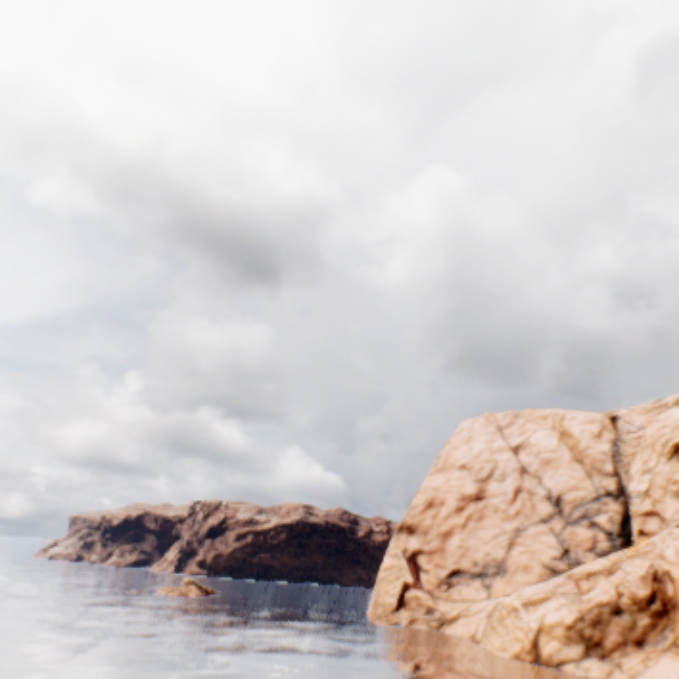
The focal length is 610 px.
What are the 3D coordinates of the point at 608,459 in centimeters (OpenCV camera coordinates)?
(3129, 1433, 7435)

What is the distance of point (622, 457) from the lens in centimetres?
7318

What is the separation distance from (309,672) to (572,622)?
2212 centimetres

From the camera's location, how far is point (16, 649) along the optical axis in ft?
127

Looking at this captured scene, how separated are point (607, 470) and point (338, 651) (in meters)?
41.8

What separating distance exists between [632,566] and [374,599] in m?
30.5

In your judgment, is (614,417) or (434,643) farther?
(614,417)

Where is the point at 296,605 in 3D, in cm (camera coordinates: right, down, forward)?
(-596, 3480, 7912)

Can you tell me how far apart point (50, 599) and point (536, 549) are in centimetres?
5561

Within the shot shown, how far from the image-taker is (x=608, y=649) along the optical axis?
46359 millimetres

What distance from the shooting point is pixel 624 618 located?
1863 inches

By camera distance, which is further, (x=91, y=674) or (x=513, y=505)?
(x=513, y=505)

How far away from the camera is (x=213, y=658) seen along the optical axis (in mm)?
40417

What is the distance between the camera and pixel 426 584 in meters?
75.1

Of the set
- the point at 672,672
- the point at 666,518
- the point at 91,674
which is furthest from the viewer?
the point at 666,518

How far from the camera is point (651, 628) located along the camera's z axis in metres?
46.8

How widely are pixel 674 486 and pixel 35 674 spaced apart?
55155mm

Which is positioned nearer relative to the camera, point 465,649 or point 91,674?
point 91,674

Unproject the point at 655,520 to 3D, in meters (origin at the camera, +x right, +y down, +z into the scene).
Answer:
(29.02, 17.05, 59.02)

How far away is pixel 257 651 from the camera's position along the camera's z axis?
146 feet

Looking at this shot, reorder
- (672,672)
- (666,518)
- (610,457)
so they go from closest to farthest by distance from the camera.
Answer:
(672,672) < (666,518) < (610,457)

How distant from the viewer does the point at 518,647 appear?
50.2 metres

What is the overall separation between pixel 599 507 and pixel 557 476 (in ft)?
21.0
